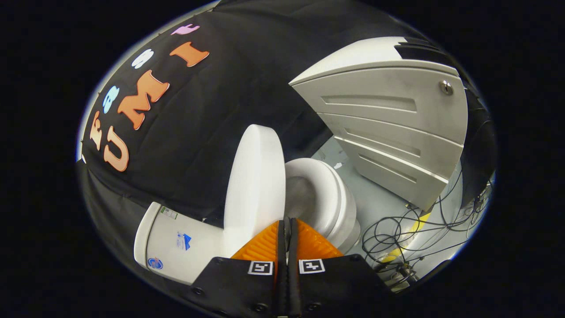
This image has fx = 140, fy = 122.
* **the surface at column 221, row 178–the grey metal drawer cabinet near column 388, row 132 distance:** 1054 mm
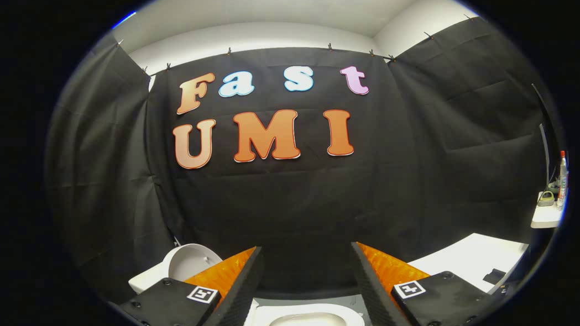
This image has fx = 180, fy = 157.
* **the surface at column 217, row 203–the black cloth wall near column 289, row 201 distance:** 464 mm
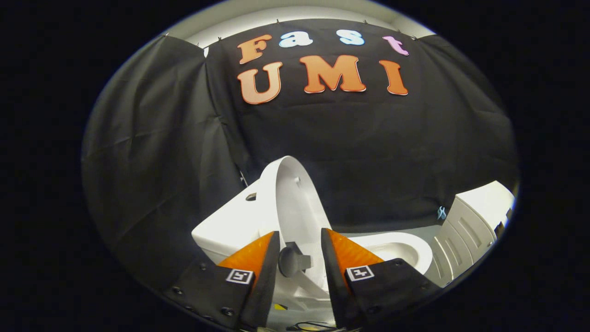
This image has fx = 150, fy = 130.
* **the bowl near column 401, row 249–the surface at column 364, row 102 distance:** 981 mm
